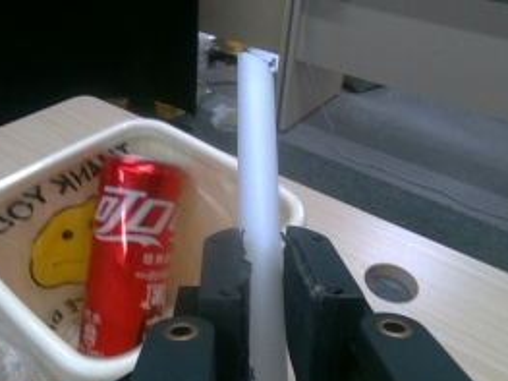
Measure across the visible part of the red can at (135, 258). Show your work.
Real span ~ 5.1 cm
Edge pixels: (91, 253), (168, 263)
Apparent span = sqrt((168 - 91)**2 + (263 - 253)**2) = 78 px
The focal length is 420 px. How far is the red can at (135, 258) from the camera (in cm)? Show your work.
Depth = focal length * real span / apparent span = 420 * 5.1 / 78 = 27.5 cm
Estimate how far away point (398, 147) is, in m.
1.834
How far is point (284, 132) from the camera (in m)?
1.899
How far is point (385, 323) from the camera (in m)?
0.071
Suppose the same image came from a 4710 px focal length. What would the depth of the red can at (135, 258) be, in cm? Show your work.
Depth = focal length * real span / apparent span = 4710 * 5.1 / 78 = 308.0 cm
